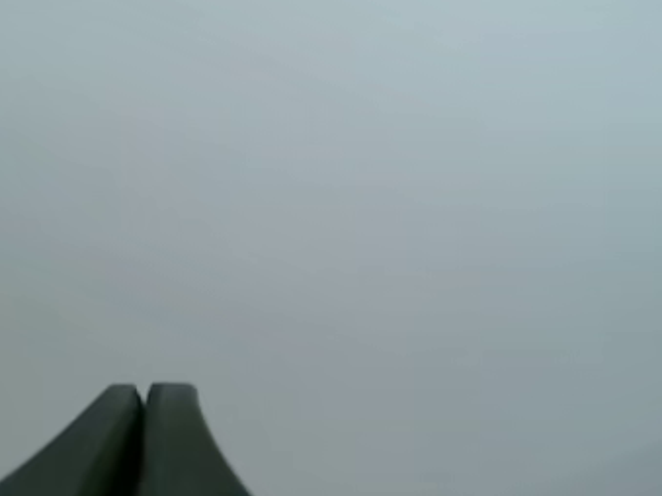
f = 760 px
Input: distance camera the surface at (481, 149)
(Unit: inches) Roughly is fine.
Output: about 14 inches
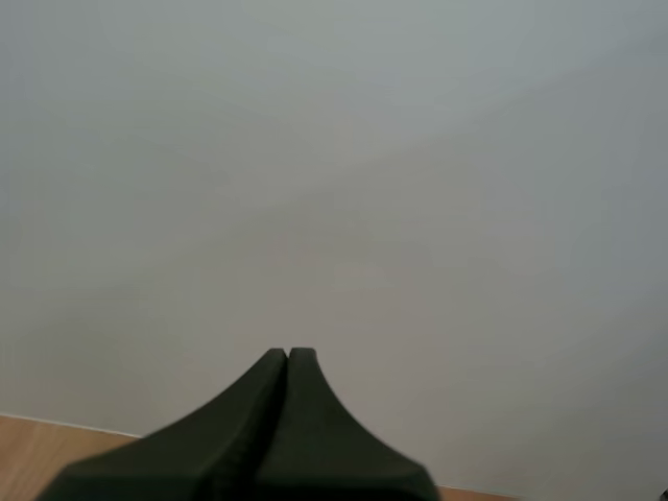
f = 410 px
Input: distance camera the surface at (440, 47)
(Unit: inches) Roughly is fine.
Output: about 9 inches
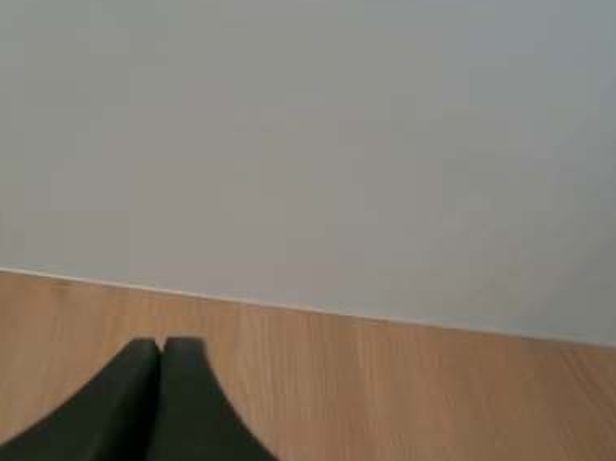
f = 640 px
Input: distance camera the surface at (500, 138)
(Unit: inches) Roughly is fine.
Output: about 16 inches
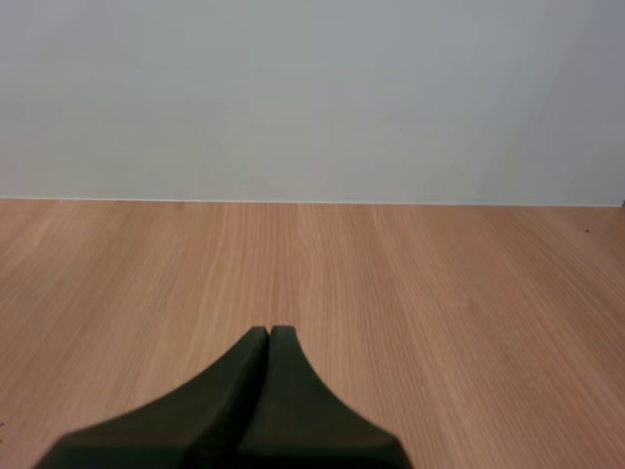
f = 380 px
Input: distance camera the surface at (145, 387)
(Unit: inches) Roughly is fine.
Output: about 9 inches
